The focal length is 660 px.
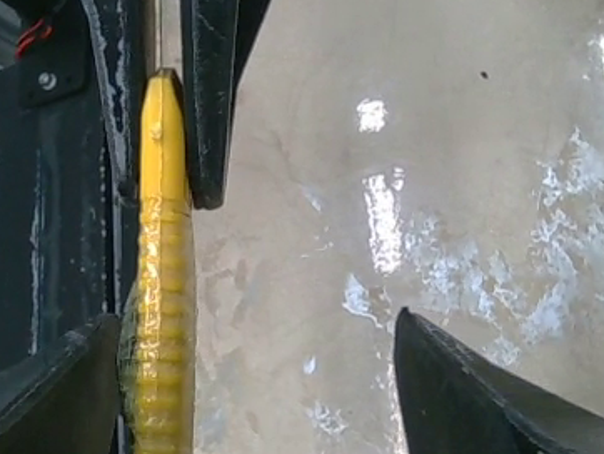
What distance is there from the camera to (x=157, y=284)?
112mm

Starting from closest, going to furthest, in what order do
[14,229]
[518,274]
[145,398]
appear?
[145,398] < [518,274] < [14,229]

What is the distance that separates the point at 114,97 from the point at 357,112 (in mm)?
297

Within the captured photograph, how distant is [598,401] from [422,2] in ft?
0.80

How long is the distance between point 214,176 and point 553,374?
25.9 centimetres

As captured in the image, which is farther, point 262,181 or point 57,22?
point 57,22

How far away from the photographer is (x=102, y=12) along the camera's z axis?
0.374 feet

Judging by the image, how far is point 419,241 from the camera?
1.214 ft

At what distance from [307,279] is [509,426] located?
308 millimetres

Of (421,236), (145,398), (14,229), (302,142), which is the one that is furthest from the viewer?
(14,229)

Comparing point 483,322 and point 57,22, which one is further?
point 57,22

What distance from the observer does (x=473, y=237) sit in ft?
1.18

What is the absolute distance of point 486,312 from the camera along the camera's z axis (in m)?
0.35

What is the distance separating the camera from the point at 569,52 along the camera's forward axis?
36.0 cm

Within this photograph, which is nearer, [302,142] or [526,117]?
[526,117]

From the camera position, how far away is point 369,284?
14.82 inches

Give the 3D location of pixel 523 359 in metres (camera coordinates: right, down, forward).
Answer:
(0.110, 0.067, 0.333)

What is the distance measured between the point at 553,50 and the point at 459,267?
0.417 ft

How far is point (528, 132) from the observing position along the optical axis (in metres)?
0.36

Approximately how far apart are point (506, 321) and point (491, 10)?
176mm

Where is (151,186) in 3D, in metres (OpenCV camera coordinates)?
(-0.027, -0.007, 0.116)

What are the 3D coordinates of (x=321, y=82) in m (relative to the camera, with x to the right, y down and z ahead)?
(0.012, -0.091, 0.421)

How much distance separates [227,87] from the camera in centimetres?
11.9
